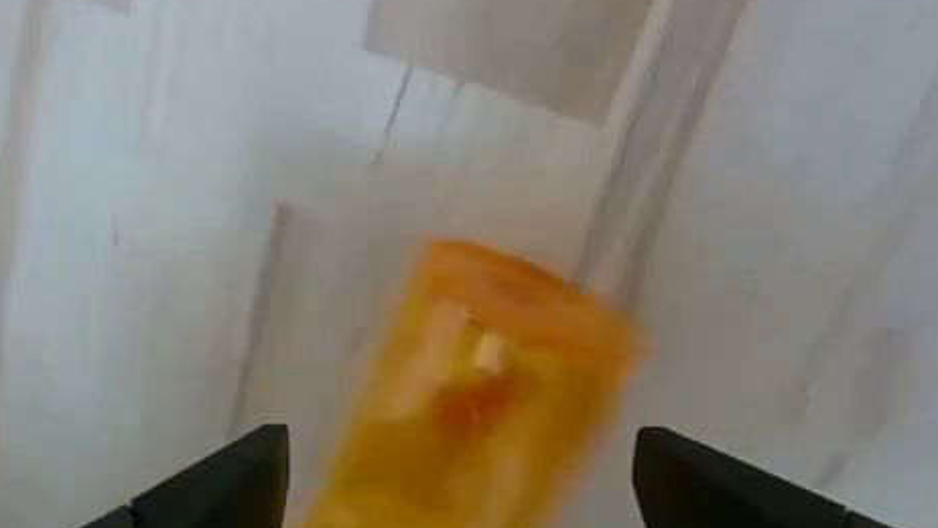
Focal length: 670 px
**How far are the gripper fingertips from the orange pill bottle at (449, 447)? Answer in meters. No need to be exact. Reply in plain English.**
The distance separating the orange pill bottle at (449, 447) from the fingertips is 0.01 m.

